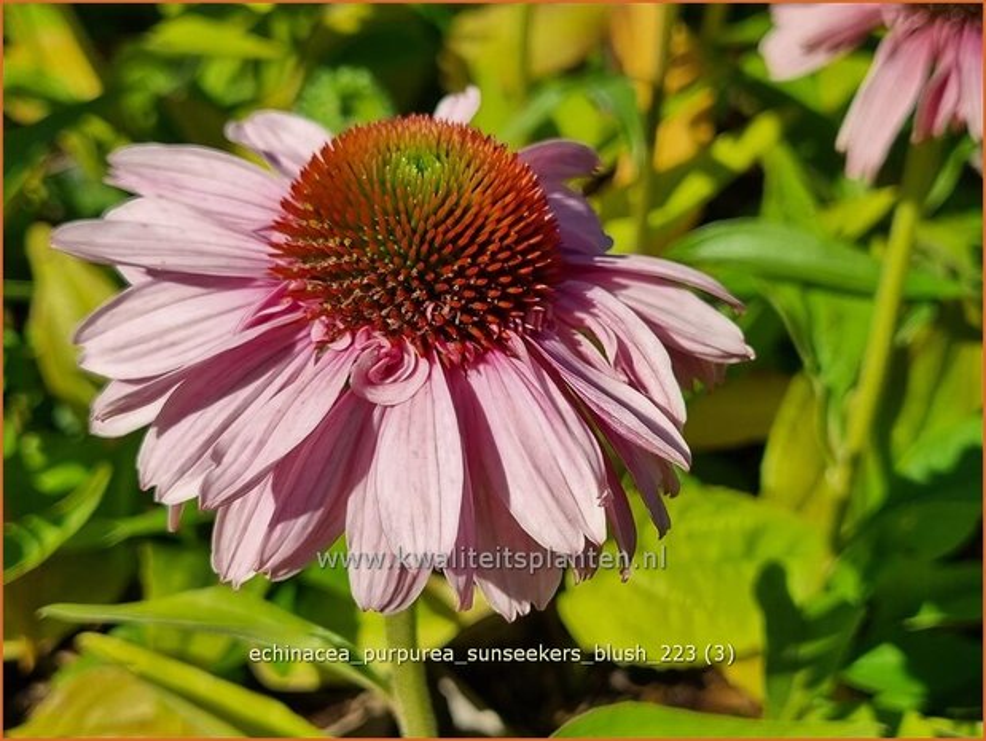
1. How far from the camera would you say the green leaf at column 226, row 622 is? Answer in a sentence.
The green leaf at column 226, row 622 is at a depth of 237 mm.
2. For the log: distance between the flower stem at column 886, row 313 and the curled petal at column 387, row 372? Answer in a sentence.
The direct distance between the flower stem at column 886, row 313 and the curled petal at column 387, row 372 works out to 102 mm.
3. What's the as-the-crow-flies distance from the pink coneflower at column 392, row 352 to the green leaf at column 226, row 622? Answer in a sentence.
From the pink coneflower at column 392, row 352 to the green leaf at column 226, row 622 it is 49 mm.
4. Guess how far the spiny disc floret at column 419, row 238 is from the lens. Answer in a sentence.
The camera is separated from the spiny disc floret at column 419, row 238 by 219 mm.
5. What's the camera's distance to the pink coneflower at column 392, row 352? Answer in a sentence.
Judging by eye, the pink coneflower at column 392, row 352 is 213 mm from the camera.
